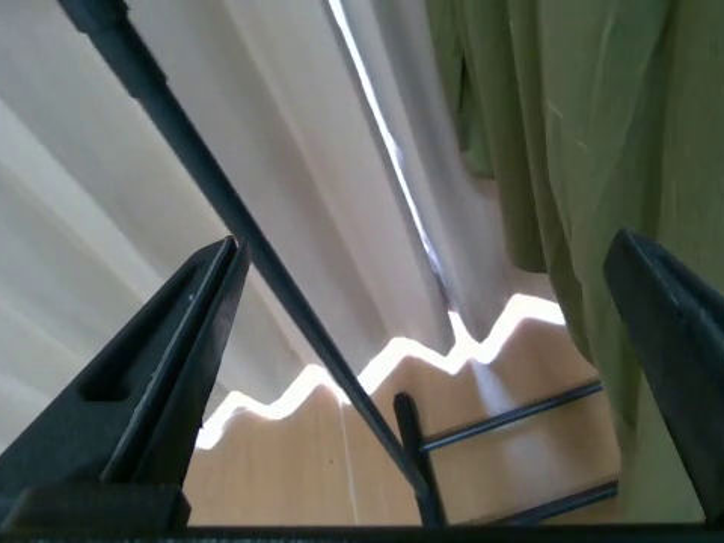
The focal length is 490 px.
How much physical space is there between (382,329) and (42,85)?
1.989 ft

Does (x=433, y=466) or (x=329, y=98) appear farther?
(x=433, y=466)

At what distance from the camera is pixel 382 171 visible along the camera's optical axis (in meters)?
0.667

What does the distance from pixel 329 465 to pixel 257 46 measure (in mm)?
725

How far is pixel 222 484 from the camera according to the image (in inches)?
38.61

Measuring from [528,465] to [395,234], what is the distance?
1.462 feet

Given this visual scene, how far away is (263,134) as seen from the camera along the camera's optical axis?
603 mm

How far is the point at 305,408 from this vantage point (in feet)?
3.367

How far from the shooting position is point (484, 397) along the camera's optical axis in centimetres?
90.3

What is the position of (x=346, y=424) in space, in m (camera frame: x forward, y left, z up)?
(0.969, 0.031, -0.303)

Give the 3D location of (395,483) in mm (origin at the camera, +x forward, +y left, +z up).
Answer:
(856, -60, -374)

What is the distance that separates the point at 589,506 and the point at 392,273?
1.556 feet

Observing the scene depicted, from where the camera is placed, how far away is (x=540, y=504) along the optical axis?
29.59 inches

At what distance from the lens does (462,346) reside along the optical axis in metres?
0.965

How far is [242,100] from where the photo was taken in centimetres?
57.2

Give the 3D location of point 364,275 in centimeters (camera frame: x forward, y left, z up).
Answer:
(79.2, -0.4, -0.6)

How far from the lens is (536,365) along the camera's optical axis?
35.78 inches

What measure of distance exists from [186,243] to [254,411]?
0.458m

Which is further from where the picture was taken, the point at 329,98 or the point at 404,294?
the point at 404,294

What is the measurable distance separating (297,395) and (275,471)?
153 mm
